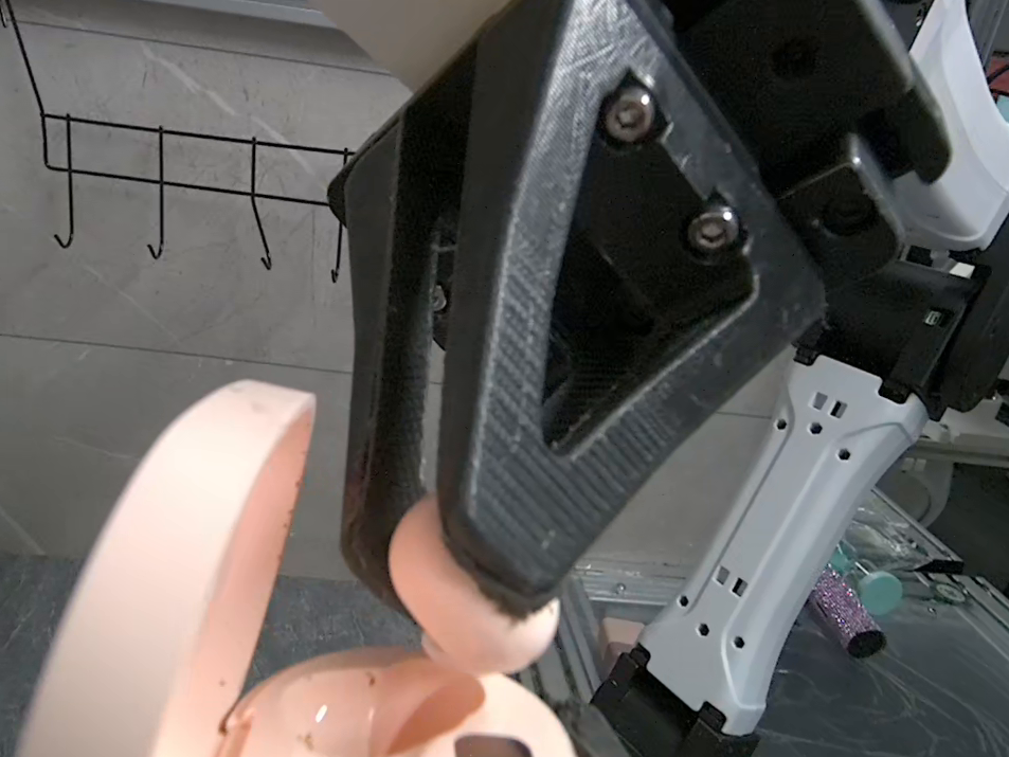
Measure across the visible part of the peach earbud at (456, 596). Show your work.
Physical span ≈ 2.0 cm
Edges: (393, 539), (530, 663)
Span in the image = √((530 - 393)² + (663 - 539)²) = 185 px
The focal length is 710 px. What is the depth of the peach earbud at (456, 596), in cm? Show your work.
Distance from the camera = focal length · physical span / span in the image = 710 · 2.0 / 185 = 7.7 cm
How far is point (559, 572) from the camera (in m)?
0.078
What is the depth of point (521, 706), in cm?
8.5
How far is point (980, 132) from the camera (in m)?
0.290
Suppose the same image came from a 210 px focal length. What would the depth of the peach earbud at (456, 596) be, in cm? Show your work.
Distance from the camera = focal length · physical span / span in the image = 210 · 2.0 / 185 = 2.3 cm
